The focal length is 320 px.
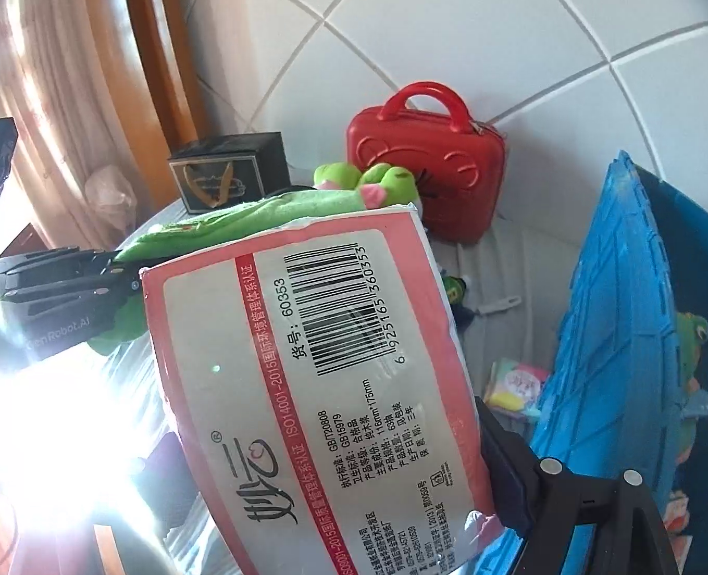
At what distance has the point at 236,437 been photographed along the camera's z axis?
0.229ft

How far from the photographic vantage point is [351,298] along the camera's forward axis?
3.41 inches

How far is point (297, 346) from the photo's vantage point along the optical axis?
3.14 inches

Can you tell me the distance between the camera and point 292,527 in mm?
66

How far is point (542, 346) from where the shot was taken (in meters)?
0.451

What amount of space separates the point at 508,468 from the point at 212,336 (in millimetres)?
88

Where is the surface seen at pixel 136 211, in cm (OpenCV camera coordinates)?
(-102.7, -38.2, 126.0)

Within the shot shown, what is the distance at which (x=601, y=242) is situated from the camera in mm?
310

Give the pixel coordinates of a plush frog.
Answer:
[691, 329]

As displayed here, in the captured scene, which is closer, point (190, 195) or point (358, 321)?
point (358, 321)

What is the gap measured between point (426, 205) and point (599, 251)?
0.312m

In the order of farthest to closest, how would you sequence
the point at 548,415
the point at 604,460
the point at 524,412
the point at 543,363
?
1. the point at 543,363
2. the point at 524,412
3. the point at 548,415
4. the point at 604,460

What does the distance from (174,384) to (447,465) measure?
78 millimetres

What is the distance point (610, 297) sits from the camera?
221 millimetres

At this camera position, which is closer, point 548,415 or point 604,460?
point 604,460

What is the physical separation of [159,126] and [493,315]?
952 mm

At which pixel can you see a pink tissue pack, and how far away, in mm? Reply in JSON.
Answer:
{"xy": [308, 402], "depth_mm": 76}

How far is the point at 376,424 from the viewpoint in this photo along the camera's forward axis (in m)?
0.079

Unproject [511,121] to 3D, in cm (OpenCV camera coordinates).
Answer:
(30.8, -33.1, 52.3)
